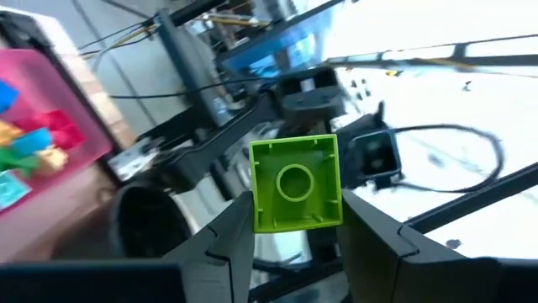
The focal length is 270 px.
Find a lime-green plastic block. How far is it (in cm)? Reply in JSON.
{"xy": [294, 162], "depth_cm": 9.8}
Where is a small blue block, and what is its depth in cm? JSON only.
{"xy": [30, 143], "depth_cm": 35.1}
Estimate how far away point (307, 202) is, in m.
0.10
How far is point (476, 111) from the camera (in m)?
3.00
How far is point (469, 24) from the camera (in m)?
1.99
